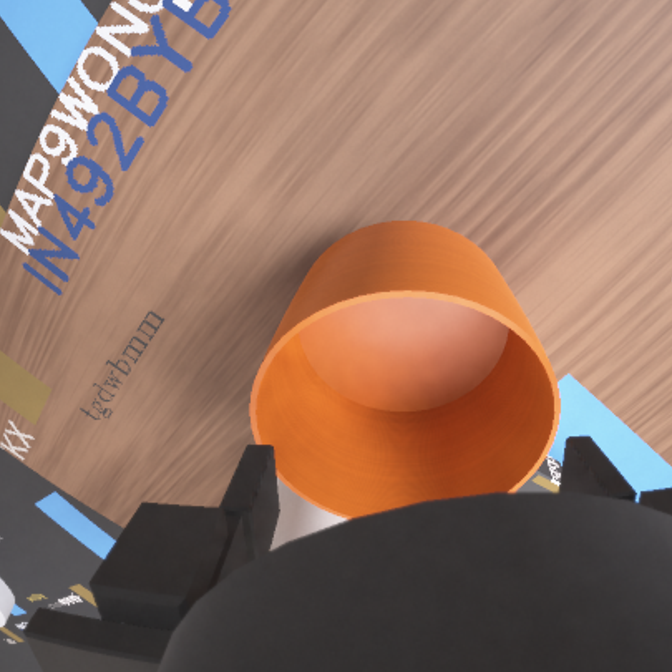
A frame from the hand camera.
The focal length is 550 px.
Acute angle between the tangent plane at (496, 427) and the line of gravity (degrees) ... 4°
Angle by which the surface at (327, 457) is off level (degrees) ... 86°
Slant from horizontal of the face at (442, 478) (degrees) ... 86°
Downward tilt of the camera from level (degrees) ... 57°
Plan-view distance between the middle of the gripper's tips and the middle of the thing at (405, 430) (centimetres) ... 0.5 cm
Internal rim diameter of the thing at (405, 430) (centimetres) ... 7.2 cm
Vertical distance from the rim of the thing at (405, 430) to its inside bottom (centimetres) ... 4.6 cm
